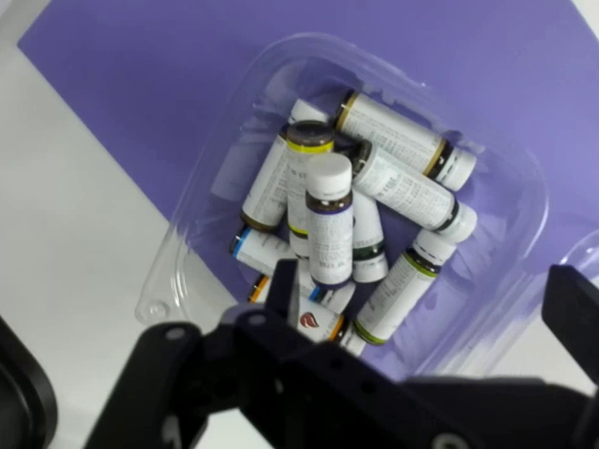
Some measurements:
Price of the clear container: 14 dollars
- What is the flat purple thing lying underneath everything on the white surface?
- A purple sheet or mat
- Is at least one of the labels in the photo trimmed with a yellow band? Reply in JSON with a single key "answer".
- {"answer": "yes"}
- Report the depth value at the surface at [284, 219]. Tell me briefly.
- That's 280 mm.
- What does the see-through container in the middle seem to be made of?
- Clear plastic
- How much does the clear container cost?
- 14 dollars
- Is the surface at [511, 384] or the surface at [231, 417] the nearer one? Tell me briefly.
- I'd say the surface at [511, 384].
